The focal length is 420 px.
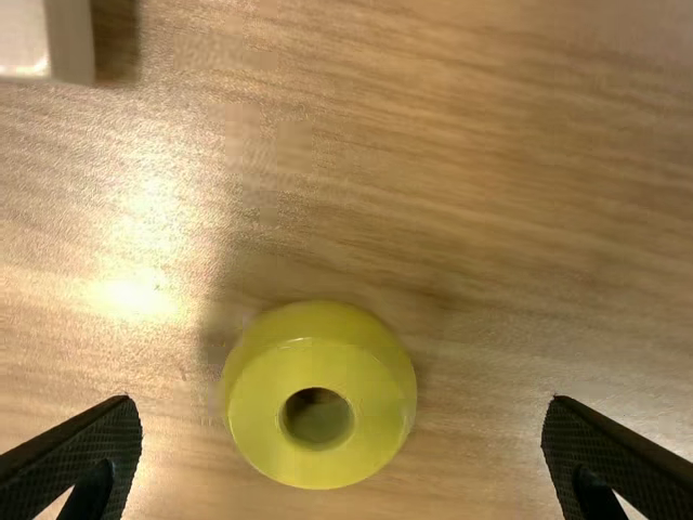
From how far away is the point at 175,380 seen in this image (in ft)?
0.391

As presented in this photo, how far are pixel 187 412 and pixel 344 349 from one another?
0.059 m

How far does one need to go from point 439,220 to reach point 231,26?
0.217ft

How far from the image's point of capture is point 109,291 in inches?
4.38

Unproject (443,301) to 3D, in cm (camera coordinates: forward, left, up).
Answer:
(11.2, -2.8, -1.1)

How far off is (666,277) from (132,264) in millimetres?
141

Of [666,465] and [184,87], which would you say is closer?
[666,465]

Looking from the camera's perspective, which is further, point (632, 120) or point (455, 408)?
point (455, 408)

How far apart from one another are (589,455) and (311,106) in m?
0.091

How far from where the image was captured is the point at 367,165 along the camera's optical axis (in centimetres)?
10.2

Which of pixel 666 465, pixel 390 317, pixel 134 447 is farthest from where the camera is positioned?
pixel 390 317

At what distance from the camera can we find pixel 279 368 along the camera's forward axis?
95 millimetres

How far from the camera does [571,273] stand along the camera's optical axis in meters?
0.110

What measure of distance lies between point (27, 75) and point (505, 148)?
0.102 metres

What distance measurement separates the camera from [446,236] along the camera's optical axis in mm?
107

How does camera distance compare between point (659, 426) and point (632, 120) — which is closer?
point (632, 120)

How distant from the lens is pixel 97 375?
119 mm

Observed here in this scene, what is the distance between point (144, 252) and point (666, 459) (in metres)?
0.114

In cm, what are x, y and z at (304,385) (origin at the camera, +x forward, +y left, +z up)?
(9.7, 0.8, -2.8)

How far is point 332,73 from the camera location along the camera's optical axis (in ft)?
0.315

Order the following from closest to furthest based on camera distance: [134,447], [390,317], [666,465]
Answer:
[666,465] < [134,447] < [390,317]

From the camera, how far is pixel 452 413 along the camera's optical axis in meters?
0.123

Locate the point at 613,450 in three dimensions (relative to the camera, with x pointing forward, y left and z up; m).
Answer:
(0.069, -0.046, -0.031)
